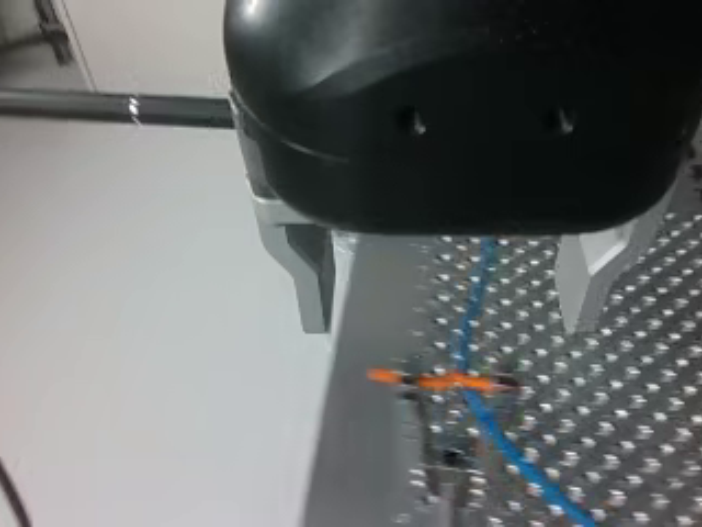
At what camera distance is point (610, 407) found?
356 millimetres

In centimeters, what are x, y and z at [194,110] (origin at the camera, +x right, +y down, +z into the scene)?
(-15.4, -15.0, 67.7)

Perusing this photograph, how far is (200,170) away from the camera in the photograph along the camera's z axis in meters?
0.610

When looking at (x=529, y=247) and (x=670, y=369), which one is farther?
(x=529, y=247)

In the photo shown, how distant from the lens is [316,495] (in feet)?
1.092

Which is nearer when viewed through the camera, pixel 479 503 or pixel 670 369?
pixel 479 503

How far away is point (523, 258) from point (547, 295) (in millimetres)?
37

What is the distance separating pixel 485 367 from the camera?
383mm

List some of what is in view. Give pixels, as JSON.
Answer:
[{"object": "orange clip", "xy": [444, 380]}]

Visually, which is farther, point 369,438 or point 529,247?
point 529,247

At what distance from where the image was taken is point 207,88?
1.890 m

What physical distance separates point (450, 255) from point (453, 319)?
0.195 feet

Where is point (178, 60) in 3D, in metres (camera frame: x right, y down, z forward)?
(-0.459, -0.543, 1.850)

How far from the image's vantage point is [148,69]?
188.5 centimetres

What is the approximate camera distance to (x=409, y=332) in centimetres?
40.8

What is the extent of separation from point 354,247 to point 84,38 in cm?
166.7

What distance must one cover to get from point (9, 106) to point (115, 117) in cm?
11.4

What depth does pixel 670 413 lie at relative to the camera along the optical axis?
35.0 centimetres
